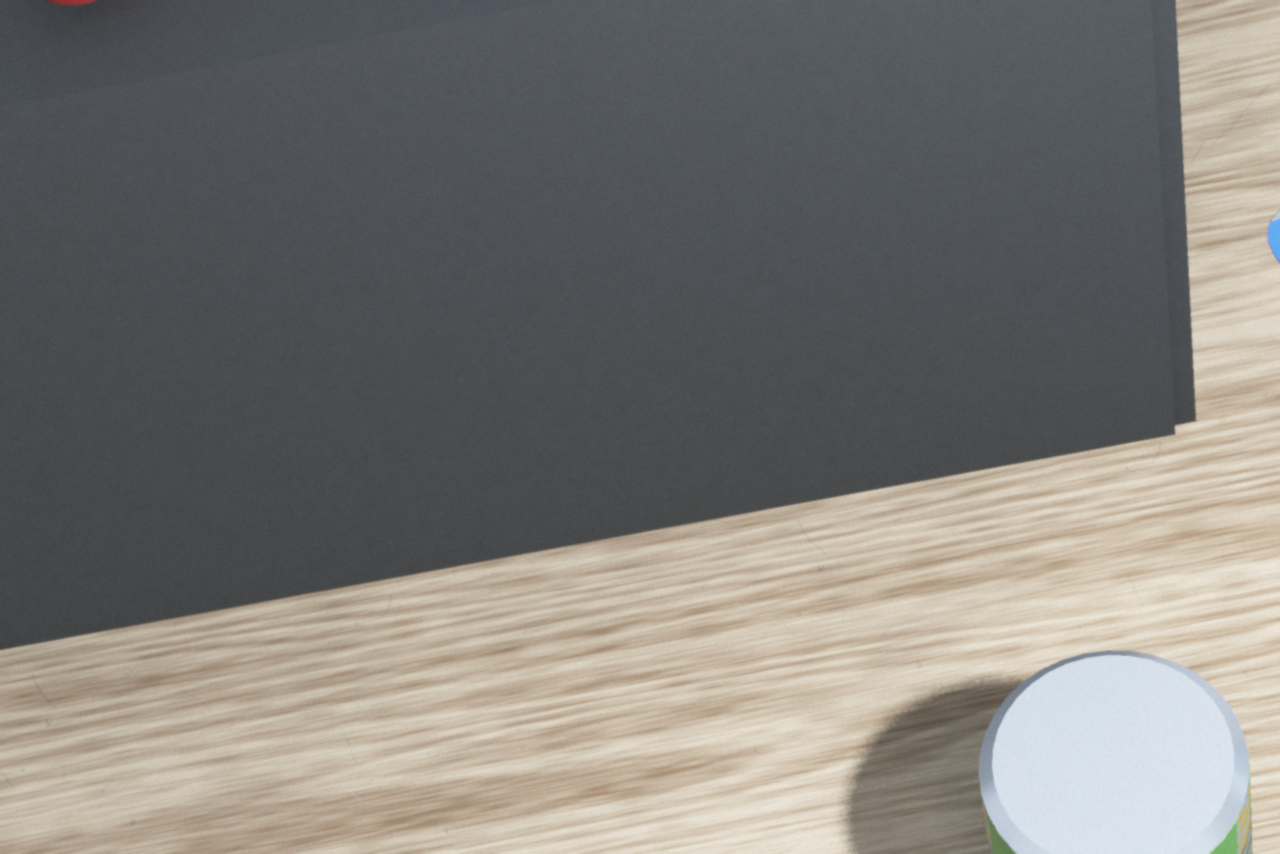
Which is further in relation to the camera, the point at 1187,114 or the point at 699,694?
the point at 1187,114

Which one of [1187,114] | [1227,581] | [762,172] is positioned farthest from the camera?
[1187,114]

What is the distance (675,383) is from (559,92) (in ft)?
0.490

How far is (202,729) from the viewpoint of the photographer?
1332mm

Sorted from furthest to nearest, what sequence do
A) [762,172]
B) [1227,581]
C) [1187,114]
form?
[1187,114] → [1227,581] → [762,172]

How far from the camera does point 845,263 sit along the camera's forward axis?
124.3 cm

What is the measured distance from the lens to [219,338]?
4.048ft

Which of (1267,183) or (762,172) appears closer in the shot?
(762,172)

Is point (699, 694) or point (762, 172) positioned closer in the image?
point (762, 172)

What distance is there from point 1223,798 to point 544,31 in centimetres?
27.7

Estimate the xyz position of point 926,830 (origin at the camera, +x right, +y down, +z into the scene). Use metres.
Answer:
(0.087, 0.122, 1.278)

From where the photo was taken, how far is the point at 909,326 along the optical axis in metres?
1.274

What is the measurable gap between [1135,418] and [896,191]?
155 millimetres

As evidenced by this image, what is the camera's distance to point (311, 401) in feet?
4.154

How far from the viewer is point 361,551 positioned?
133.8 cm

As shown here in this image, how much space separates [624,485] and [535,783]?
0.098 m

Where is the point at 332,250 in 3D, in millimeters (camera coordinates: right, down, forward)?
(-88, -50, 1206)

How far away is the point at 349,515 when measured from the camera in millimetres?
1320

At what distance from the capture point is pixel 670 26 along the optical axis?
3.750 feet

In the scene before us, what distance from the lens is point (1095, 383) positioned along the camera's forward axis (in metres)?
1.312

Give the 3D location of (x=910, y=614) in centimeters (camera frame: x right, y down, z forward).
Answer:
(8.4, 5.8, 132.0)

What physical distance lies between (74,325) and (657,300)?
17.1cm

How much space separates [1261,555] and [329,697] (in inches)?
11.61
